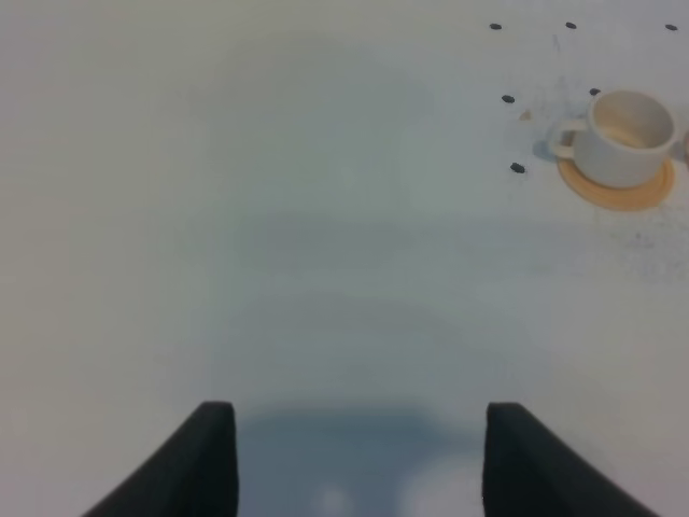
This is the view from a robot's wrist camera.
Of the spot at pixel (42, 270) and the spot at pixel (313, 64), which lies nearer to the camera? spot at pixel (42, 270)
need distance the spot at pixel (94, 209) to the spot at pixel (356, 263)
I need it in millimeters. 157
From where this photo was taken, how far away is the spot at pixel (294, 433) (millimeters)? 303
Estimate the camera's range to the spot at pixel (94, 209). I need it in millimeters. 383
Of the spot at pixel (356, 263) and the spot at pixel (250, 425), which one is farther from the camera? spot at pixel (356, 263)
